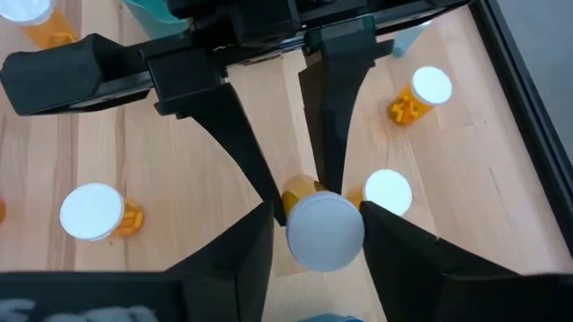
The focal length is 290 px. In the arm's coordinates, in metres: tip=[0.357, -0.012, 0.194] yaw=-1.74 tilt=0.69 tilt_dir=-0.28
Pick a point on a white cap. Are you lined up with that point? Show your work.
White cap: at (325, 224)
Spot straight below the gripper: (316, 211)
Gap right in the picture ≈ 0.001 m
Gap up in the picture ≈ -0.006 m
Picture right, in the arm's axes = (cos(yaw), sin(yaw)) = (cos(-1.74), sin(-1.74)) = (-0.168, -0.986)
Picture up, in the arm's axes = (-sin(yaw), cos(yaw)) = (0.986, -0.168)
Move = gap right × picture right + gap up × picture up = 0.001 × (-0.168, -0.986) + (-0.006) × (0.986, -0.168) = (-0.006, 0.000) m
New position = tip + move = (0.357, -0.012) + (-0.006, 0.000) = (0.351, -0.012) m
Distance to move = √((-0.006)² + 0.000²) = 0.006 m
Lined up (within 0.02 m)? 0.006 < 0.02, so yes
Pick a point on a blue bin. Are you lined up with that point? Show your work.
Blue bin: at (159, 23)
Spot straight below the gripper: (316, 211)
Gap right in the picture ≈ -0.133 m
Gap up in the picture ≈ 0.214 m
Picture right, in the arm's axes = (cos(yaw), sin(yaw)) = (cos(-1.74), sin(-1.74)) = (-0.168, -0.986)
Picture up, in the arm's axes = (-sin(yaw), cos(yaw)) = (0.986, -0.168)
Move = gap right × picture right + gap up × picture up = -0.133 × (-0.168, -0.986) + 0.214 × (0.986, -0.168) = (0.233, 0.095) m
New position = tip + move = (0.357, -0.012) + (0.233, 0.095) = (0.590, 0.083) m
Distance to move = √(0.233² + 0.095²) = 0.252 m
Lined up (within 0.02 m)? 0.252 ≥ 0.02, so no
